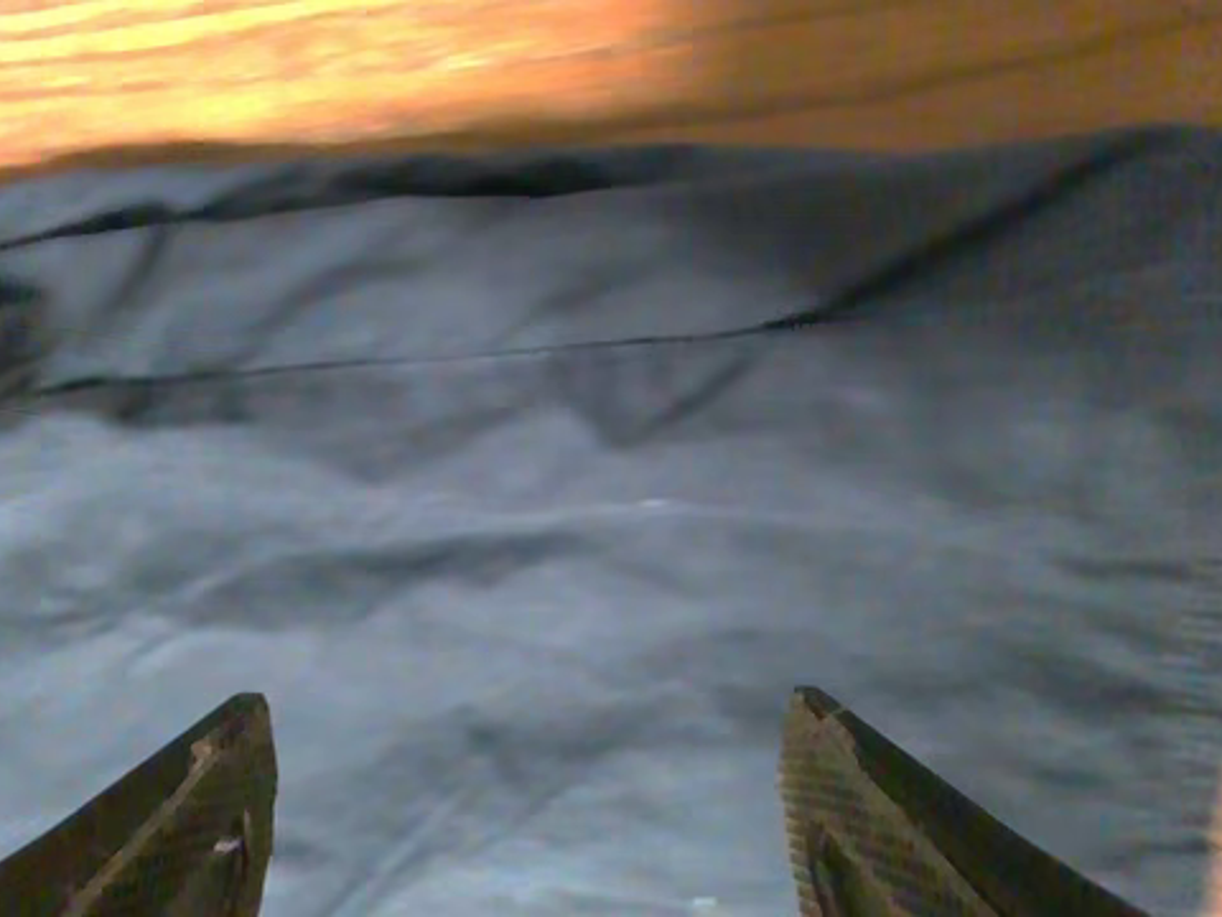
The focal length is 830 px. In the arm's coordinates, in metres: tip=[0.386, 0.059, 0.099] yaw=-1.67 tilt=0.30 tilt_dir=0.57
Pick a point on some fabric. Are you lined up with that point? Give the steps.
Fabric: at (556, 485)
Going straight down, the gripper lands at: (609, 510)
Gap right in the picture ≈ -0.014 m
Gap up in the picture ≈ 0.006 m
Picture right, in the arm's axes = (cos(yaw), sin(yaw)) = (cos(-1.67), sin(-1.67)) = (-0.099, -0.995)
Picture up, in the arm's axes = (-sin(yaw), cos(yaw)) = (0.995, -0.099)
Move = gap right × picture right + gap up × picture up = -0.014 × (-0.099, -0.995) + 0.006 × (0.995, -0.099) = (0.007, 0.013) m
Target = tip + move = (0.386, 0.059) + (0.007, 0.013) = (0.393, 0.072) m
Length of the move = √(0.007² + 0.013²) = 0.015 m
Lined up (within 0.02 m)? 0.015 < 0.02, so yes
